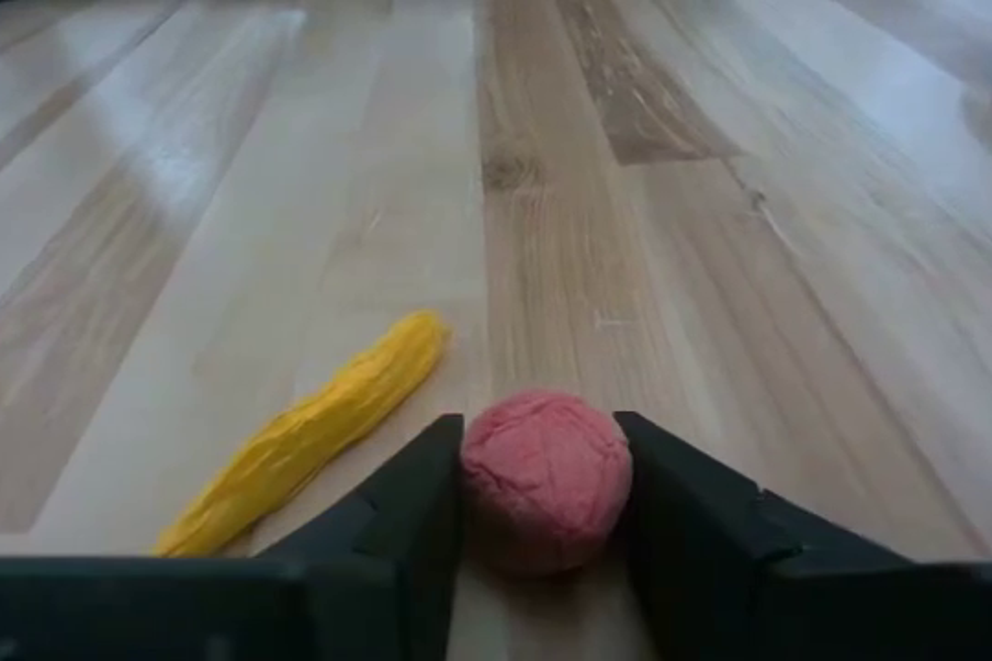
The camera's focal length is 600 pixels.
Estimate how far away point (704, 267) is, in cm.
14.1
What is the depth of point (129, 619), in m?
0.036
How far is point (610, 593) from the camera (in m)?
0.091
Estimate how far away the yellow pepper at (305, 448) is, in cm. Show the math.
Real span ≈ 1.2 cm
Endpoints: (278, 415), (322, 469)
Span in the image = √((322 − 278)² + (469 − 415)²) = 70 px
Distance = focal length × real span / span in the image = 600 × 1.2 / 70 = 10.3 cm
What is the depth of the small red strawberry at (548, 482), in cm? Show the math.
Real span ≈ 2.7 cm
Endpoints: (537, 392), (559, 572)
Span in the image = √((559 − 537)² + (572 − 392)²) = 181 px
Distance = focal length × real span / span in the image = 600 × 2.7 / 181 = 9.0 cm
